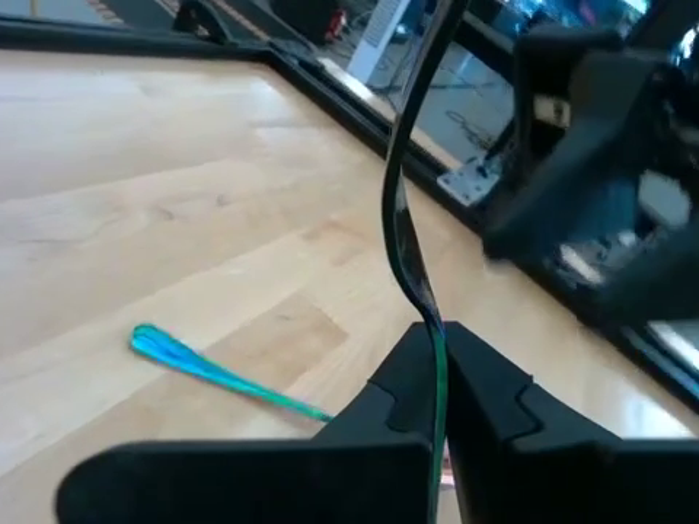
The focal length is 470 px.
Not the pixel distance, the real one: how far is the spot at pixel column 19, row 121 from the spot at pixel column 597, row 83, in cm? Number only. 36.5
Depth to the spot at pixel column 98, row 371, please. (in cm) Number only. 23.9
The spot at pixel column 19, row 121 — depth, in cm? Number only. 34.3
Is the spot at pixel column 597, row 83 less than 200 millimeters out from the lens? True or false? True
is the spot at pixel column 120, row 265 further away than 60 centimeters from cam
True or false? False
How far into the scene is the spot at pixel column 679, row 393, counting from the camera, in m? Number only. 0.510
